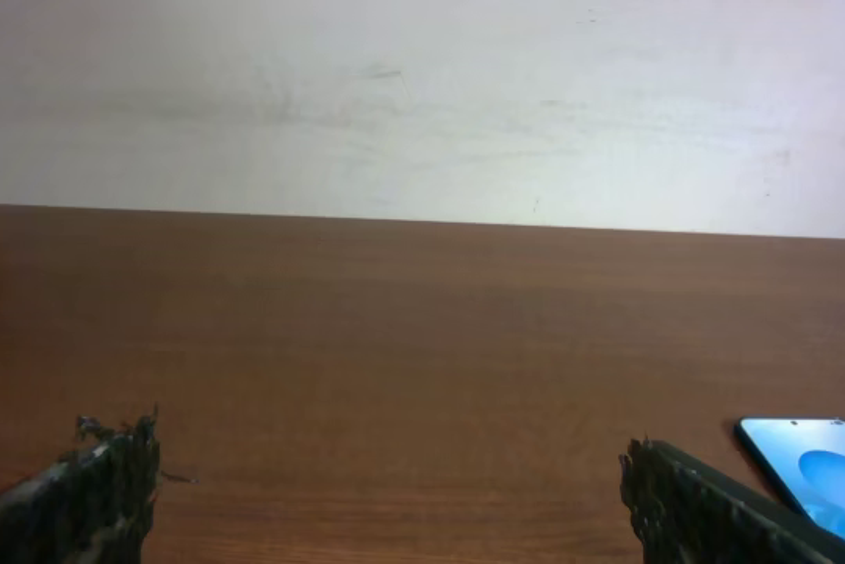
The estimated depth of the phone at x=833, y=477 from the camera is 29.6 centimeters.
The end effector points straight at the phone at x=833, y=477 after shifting 25.4 centimeters to the right and 16.1 centimeters down.
